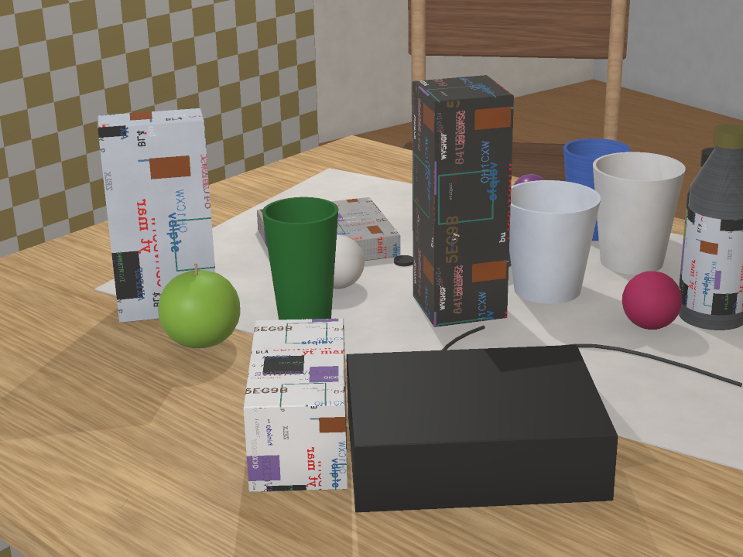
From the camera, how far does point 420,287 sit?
1150 mm

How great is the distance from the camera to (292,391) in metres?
0.877

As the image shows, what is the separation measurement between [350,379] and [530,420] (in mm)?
141

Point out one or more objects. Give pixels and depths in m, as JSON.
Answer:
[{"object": "box", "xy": [155, 203], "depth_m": 1.101}]

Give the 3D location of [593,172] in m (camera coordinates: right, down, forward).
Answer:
(0.226, -0.108, 1.262)

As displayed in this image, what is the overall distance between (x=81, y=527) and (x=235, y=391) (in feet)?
0.677

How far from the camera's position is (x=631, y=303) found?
3.575ft

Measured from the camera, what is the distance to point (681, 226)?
1339 mm

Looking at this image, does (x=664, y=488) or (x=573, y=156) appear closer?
(x=664, y=488)

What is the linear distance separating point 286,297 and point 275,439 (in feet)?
0.809

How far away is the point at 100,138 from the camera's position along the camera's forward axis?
106.8 cm

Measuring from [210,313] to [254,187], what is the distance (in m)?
0.440

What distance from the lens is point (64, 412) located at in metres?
0.994

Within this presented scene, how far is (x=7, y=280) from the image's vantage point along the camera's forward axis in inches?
48.71

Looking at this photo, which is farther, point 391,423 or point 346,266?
point 346,266

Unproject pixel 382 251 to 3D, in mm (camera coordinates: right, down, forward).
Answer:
(11, -28, 1264)

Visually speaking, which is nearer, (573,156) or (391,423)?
(391,423)

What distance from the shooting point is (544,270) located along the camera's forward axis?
3.753 ft
